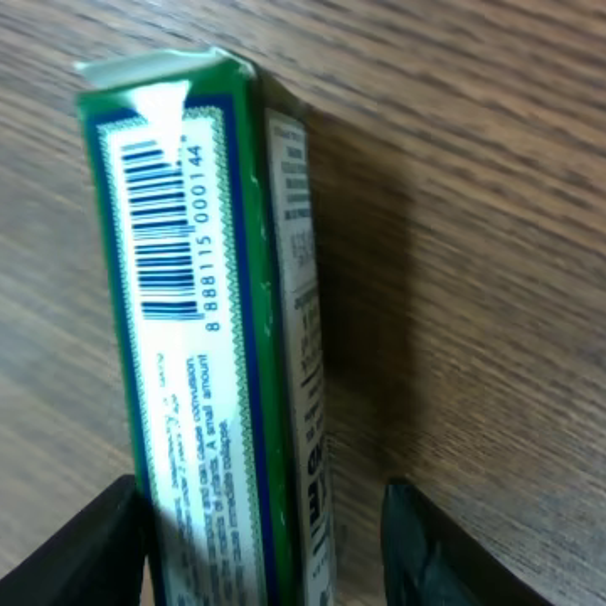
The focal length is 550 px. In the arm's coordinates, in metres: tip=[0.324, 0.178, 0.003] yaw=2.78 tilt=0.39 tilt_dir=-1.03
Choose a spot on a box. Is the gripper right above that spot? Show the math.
Box: pixel (192, 118)
Going straight down, the gripper lands at: (263, 501)
Gap right in the picture ≈ -0.003 m
Gap up in the picture ≈ 0.061 m
Picture right, in the arm's axes = (cos(yaw), sin(yaw)) = (cos(2.78), sin(2.78)) = (-0.935, 0.354)
Picture up, in the arm's axes = (-sin(yaw), cos(yaw)) = (-0.354, -0.935)
Move = gap right · picture right + gap up · picture up = -0.003 · (-0.935, 0.354) + 0.061 · (-0.354, -0.935) = (-0.019, -0.058) m
Goal = tip + move = (0.324, 0.178) + (-0.019, -0.058) = (0.305, 0.120) m
Length of the move = √((-0.019)² + (-0.058)²) = 0.061 m
Lined up (within 0.02 m)? 0.061 ≥ 0.02, so no
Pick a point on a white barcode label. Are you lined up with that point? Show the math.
White barcode label: pixel (165, 170)
Going straight down, the gripper lands at: (263, 501)
Gap right in the picture ≈ -0.007 m
Gap up in the picture ≈ 0.055 m
Picture right, in the arm's axes = (cos(yaw), sin(yaw)) = (cos(2.78), sin(2.78)) = (-0.935, 0.354)
Picture up, in the arm's axes = (-sin(yaw), cos(yaw)) = (-0.354, -0.935)
Move = gap right · picture right + gap up · picture up = -0.007 · (-0.935, 0.354) + 0.055 · (-0.354, -0.935) = (-0.013, -0.054) m
Goal = tip + move = (0.324, 0.178) + (-0.013, -0.054) = (0.311, 0.124) m
Length of the move = √((-0.013)² + (-0.054)²) = 0.056 m
Lined up (within 0.02 m)? 0.056 ≥ 0.02, so no
